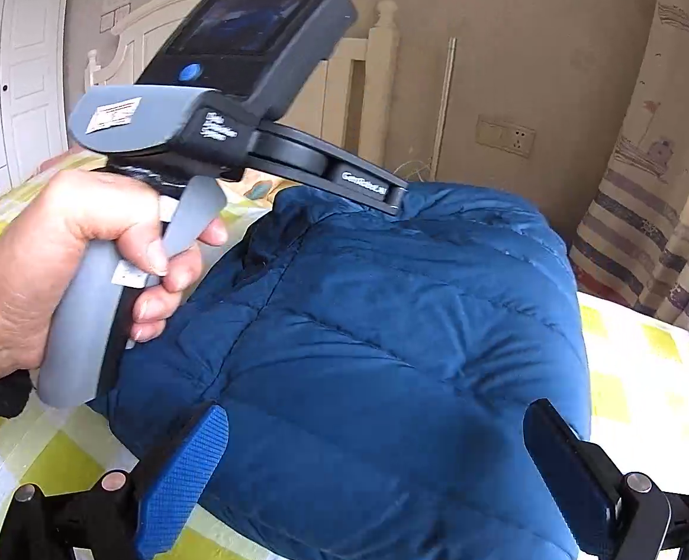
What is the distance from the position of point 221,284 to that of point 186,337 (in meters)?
0.062

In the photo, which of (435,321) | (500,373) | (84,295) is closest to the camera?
(84,295)

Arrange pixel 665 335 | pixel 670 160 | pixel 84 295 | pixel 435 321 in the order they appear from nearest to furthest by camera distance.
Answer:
1. pixel 84 295
2. pixel 435 321
3. pixel 665 335
4. pixel 670 160

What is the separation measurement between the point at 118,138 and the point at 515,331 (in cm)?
18.3

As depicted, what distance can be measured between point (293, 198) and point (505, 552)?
0.241 metres

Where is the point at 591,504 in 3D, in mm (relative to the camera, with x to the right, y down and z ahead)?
(55, 50, 56)

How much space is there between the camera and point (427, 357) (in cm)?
15.3

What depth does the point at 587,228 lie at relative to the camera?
70.6 cm

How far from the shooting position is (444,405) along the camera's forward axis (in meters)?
0.134

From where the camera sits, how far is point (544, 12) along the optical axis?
2.266ft

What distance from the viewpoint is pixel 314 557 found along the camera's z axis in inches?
4.97

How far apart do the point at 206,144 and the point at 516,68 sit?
3.404 ft

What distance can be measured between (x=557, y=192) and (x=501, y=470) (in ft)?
3.476

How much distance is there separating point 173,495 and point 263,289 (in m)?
0.130

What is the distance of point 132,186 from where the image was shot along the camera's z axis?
0.109 metres

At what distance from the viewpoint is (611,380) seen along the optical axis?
0.259m

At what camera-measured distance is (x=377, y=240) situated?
21.4 cm

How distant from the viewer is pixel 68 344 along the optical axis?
0.116 metres

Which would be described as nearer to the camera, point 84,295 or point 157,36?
point 84,295

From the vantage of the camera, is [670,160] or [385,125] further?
[385,125]

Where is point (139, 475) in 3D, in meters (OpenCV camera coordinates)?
(-0.050, 0.045, 0.068)

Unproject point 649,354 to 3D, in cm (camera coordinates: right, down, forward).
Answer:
(32.7, 7.5, 28.6)

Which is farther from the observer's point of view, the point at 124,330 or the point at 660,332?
the point at 660,332
